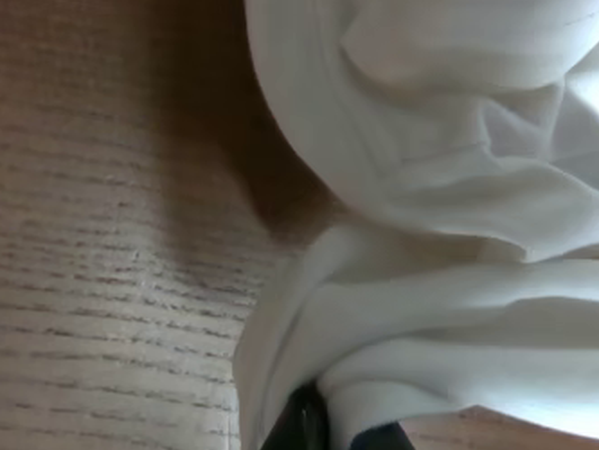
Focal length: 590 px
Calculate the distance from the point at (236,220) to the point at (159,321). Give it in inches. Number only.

1.2

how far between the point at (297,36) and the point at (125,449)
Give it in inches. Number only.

4.3

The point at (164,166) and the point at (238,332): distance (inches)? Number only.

1.7

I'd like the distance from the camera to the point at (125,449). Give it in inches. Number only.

6.0

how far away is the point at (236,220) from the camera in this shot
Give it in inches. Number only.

5.4

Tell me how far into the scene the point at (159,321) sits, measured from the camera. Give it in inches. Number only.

5.7

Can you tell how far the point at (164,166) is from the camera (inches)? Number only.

5.3

